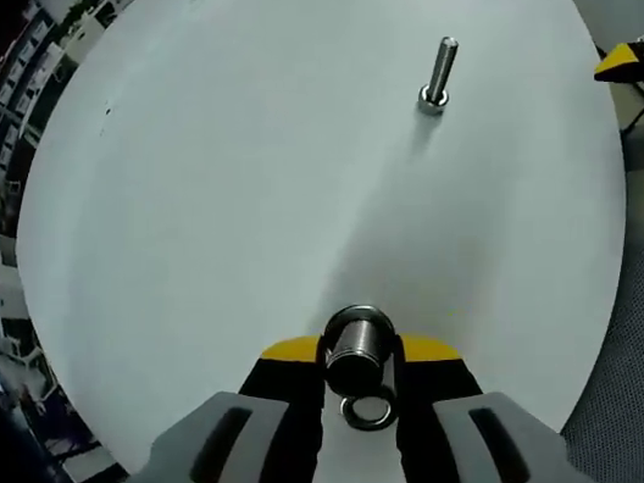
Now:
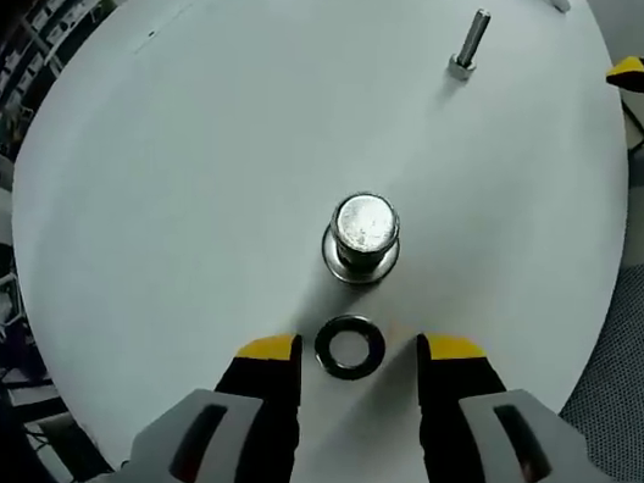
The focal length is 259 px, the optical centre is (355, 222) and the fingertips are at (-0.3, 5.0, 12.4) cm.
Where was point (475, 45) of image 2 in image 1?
[444, 78]
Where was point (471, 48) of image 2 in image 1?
[440, 81]
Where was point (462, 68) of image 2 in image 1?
[434, 105]
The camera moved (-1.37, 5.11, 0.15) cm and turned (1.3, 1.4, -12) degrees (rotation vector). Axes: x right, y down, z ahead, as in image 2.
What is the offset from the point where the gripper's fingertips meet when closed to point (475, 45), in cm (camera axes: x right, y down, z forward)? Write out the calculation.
Same point in image 1: (444, 78)
Lens distortion: too large to triangulate
Estimated depth ≈ 13.1 cm
Right of the camera ≈ 8.1 cm
Down from the camera ≈ -12.0 cm
From the fingertips = (right, down, depth) − fingertips = (8.1, -12.0, 13.1) − (-0.3, 5.0, 12.4) = (8.4, -17.0, 0.7) cm
Between the fingers? no
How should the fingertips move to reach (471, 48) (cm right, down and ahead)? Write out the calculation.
Same point in image 1: (440, 81)
Lens distortion: too large to triangulate
Estimated depth ≈ 13.4 cm
Right of the camera ≈ 7.9 cm
Down from the camera ≈ -12.0 cm
From the fingertips = (right, down, depth) − fingertips = (7.9, -12.0, 13.4) − (-0.3, 5.0, 12.4) = (8.2, -17.0, 1.0) cm
Between the fingers? no
